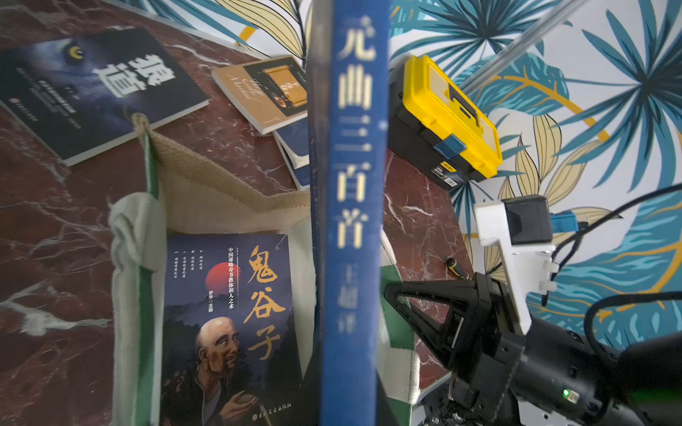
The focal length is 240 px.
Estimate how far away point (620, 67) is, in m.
0.541
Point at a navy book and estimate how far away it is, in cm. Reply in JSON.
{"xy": [76, 85], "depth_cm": 31.9}
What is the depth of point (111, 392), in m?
0.262
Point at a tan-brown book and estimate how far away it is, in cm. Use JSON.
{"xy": [264, 86], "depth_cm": 48.7}
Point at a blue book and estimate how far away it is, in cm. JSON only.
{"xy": [292, 135], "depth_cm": 48.1}
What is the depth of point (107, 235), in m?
0.300
